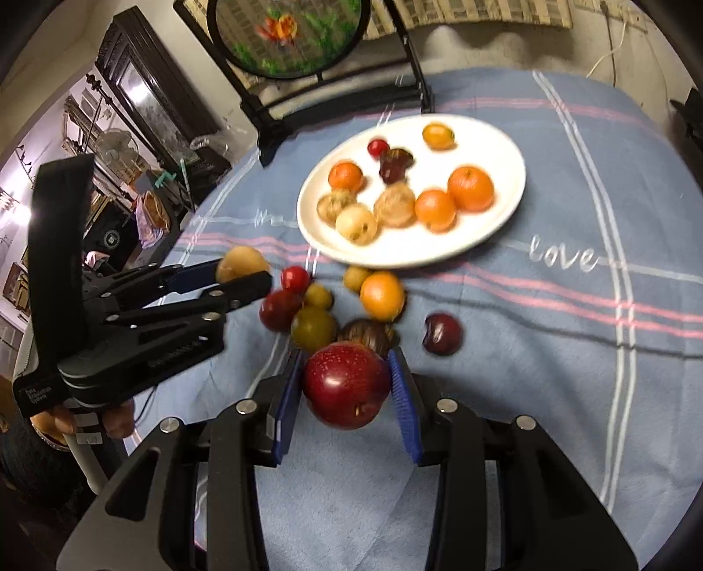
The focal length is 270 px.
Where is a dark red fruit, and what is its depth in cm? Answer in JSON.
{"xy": [345, 379], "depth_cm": 10.0}
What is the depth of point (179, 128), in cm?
114.0
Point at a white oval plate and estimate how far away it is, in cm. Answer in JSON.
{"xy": [487, 147], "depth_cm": 25.1}
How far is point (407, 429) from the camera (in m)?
0.077
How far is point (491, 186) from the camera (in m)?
0.205
